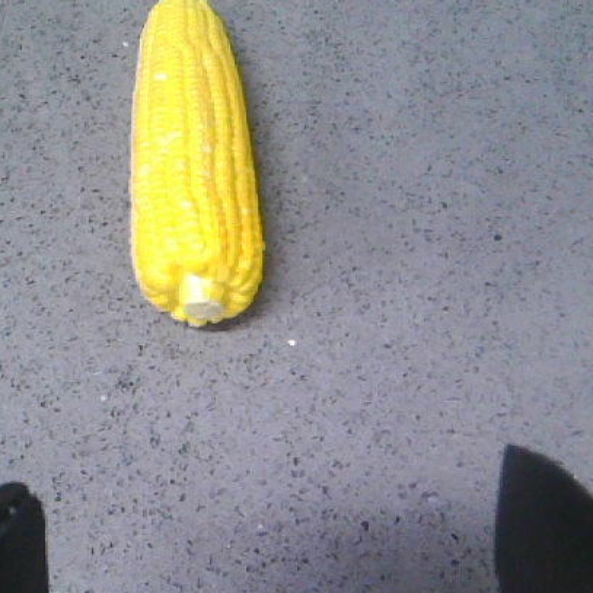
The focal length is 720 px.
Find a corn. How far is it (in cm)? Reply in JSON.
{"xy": [197, 236], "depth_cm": 25.4}
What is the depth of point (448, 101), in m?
0.348
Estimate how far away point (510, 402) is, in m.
0.277
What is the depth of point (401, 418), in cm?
27.3
